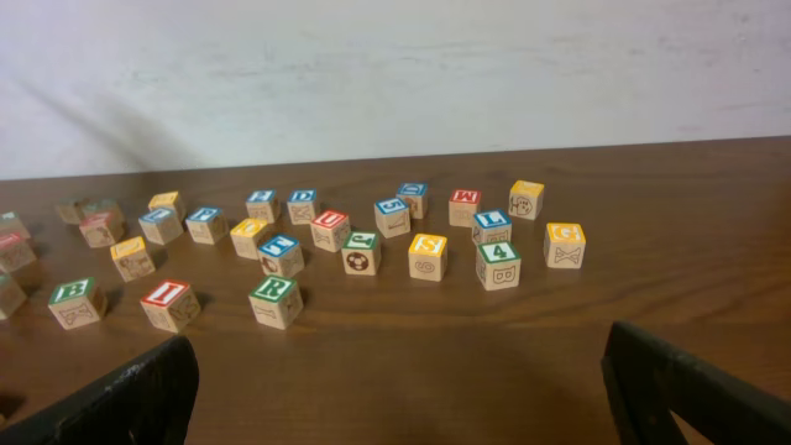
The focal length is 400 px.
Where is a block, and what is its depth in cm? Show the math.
Location: (276, 298)
Edge pixels: (258, 321), (296, 282)
Apparent size = √((296 - 258)² + (321 - 282)²) = 54 px
True size ≈ 4.6 cm
Distance from the camera = focal length × true size / apparent size = 400 × 4.6 / 54 = 34.1 cm
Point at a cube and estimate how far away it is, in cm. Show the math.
Location: (78, 302)
Edge pixels: (71, 283), (83, 326)
Apparent size = √((83 - 71)² + (326 - 283)²) = 45 px
True size ≈ 4.0 cm
Distance from the camera = focal length × true size / apparent size = 400 × 4.0 / 45 = 35.6 cm
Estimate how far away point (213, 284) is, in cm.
38.9
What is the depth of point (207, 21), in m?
0.533
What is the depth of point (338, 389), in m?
0.278
